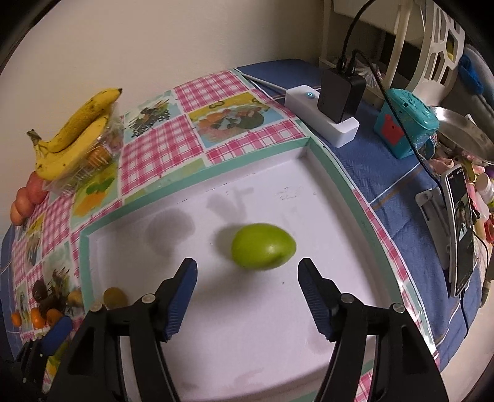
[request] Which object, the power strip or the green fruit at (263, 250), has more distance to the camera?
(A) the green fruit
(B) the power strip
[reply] (B) the power strip
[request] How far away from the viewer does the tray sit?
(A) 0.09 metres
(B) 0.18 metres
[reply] (B) 0.18 metres
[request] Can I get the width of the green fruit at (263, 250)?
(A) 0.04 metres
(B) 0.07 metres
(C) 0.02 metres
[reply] (A) 0.04 metres
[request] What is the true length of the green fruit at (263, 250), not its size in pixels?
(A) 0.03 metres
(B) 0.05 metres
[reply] (B) 0.05 metres
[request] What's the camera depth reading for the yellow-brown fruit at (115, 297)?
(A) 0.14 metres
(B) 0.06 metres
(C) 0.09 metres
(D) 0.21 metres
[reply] (A) 0.14 metres
